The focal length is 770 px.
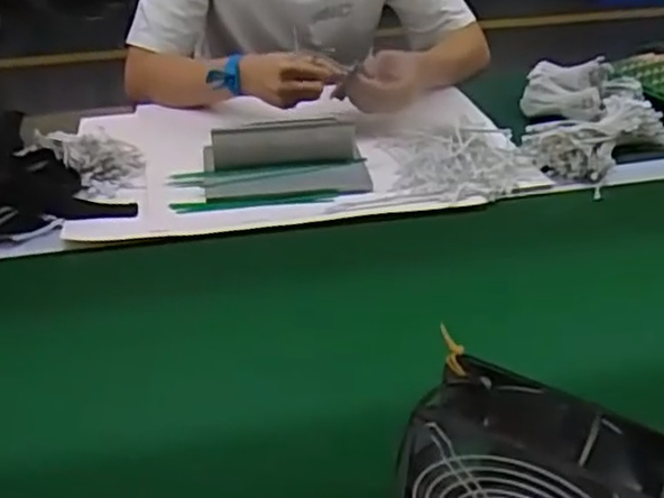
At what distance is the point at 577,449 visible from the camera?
41.5 centimetres

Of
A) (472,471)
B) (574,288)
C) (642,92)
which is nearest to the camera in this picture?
(472,471)

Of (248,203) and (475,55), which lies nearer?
(248,203)

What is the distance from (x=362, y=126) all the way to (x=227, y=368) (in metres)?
0.391

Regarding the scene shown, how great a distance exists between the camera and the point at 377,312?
110.4 cm

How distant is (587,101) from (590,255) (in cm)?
24.7

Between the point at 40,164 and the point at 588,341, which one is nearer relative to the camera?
the point at 40,164

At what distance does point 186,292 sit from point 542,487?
2.317ft

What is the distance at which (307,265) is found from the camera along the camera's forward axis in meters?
1.067

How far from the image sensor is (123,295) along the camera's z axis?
103.1 centimetres

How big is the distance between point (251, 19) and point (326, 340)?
500mm

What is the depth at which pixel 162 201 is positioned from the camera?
862 millimetres

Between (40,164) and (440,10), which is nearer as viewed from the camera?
(40,164)

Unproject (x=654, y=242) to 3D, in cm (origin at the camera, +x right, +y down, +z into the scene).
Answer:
(45.9, -0.9, 112.1)

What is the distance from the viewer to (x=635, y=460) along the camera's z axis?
17.08 inches

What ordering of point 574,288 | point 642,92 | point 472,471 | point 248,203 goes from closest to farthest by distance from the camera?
point 472,471 < point 248,203 < point 642,92 < point 574,288

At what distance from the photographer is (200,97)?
3.550ft

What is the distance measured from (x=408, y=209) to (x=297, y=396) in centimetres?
38.3

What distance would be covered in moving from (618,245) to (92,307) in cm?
74.9

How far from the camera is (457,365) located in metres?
0.468

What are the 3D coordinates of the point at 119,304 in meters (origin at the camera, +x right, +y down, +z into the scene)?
(-0.286, 0.075, 1.032)

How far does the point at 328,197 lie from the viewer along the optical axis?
0.888 m

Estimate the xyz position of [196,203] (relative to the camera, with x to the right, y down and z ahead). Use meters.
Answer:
(-0.153, -0.051, 0.872)
